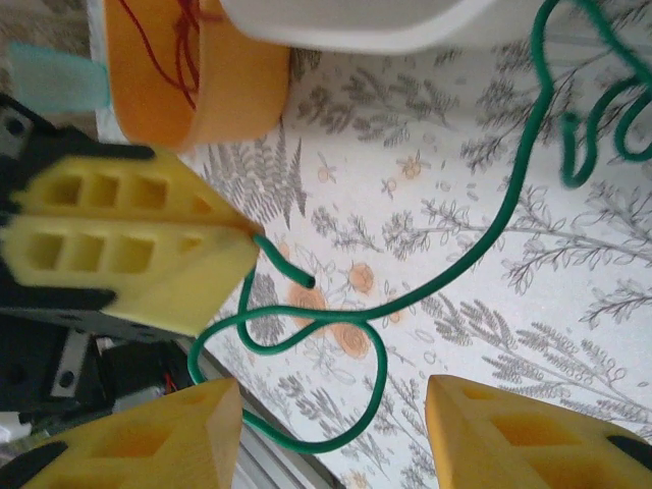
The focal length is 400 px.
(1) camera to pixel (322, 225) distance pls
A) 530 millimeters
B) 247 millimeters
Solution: B) 247 millimeters
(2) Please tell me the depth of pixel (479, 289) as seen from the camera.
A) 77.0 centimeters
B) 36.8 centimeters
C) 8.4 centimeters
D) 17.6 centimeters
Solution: D) 17.6 centimeters
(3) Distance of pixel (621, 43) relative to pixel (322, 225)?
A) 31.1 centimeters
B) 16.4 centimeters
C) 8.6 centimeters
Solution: B) 16.4 centimeters
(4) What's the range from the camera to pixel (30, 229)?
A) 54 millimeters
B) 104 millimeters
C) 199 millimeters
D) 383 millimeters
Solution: B) 104 millimeters
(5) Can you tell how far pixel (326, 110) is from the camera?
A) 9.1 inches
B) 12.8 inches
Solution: A) 9.1 inches
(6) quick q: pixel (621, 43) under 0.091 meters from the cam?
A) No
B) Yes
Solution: A) No
